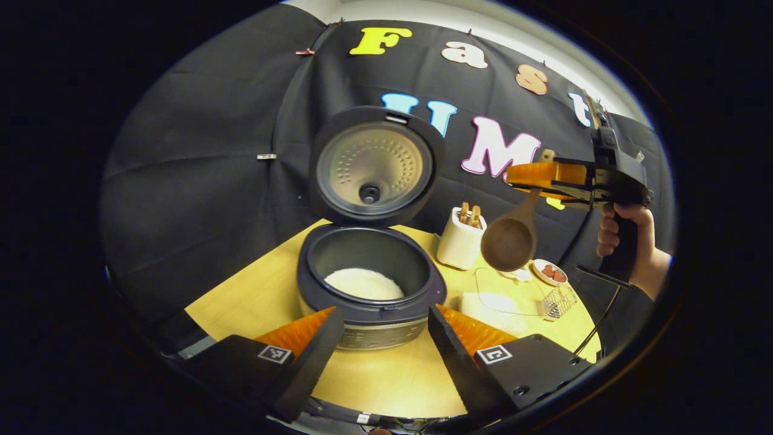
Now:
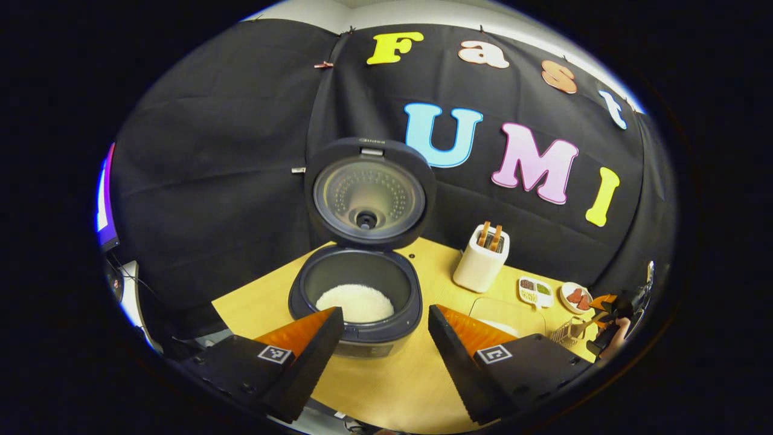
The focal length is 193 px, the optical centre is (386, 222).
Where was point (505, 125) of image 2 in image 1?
[476, 119]
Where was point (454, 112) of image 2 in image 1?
[430, 104]
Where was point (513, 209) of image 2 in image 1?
[480, 194]
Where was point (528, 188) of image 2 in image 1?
[494, 175]
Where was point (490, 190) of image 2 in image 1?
[459, 176]
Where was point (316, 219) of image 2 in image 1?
[316, 195]
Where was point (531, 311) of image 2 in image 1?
[514, 284]
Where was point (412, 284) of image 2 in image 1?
[427, 260]
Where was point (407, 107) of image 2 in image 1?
[384, 97]
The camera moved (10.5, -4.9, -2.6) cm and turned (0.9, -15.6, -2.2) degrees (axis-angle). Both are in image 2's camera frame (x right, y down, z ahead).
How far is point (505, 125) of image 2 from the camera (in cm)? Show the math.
In image 1: (476, 119)
Lens distortion: too large to triangulate
Estimated depth: about 55.1 cm
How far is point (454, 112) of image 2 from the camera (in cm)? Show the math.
In image 1: (430, 104)
Lens distortion: too large to triangulate
Estimated depth: about 61.3 cm
